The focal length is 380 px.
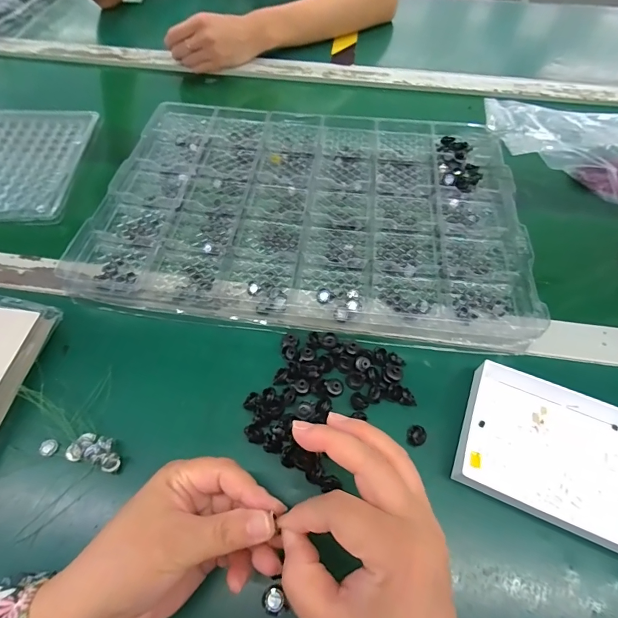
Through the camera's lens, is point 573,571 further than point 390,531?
Yes

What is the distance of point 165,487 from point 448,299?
28.2cm

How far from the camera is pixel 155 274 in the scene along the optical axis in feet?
1.215

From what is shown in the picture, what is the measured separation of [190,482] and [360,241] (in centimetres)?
27.9

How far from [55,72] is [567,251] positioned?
37.79 inches

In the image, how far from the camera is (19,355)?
32.0 cm

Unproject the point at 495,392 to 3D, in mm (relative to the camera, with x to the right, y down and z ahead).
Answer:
(161, 72, 328)

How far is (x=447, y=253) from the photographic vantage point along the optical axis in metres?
0.390

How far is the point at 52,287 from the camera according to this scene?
1.282ft

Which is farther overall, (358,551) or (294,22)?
(294,22)

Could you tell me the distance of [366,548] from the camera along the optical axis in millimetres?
171

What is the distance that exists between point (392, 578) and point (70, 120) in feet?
2.190

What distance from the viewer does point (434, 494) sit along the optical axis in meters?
0.291

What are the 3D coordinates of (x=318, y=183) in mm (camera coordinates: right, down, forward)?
(11, -150, 452)

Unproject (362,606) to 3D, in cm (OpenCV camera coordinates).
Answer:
(2.3, 12.8, 16.3)

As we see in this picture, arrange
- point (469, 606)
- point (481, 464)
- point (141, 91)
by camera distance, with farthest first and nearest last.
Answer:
point (141, 91)
point (481, 464)
point (469, 606)

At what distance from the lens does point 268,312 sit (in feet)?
1.183

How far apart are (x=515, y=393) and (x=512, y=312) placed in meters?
0.075

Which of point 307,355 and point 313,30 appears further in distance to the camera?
point 313,30

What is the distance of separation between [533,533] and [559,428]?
3.34 inches

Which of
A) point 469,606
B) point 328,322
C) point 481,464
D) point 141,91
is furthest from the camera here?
point 141,91

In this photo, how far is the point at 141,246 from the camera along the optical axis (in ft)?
1.282

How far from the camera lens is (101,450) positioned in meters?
0.292
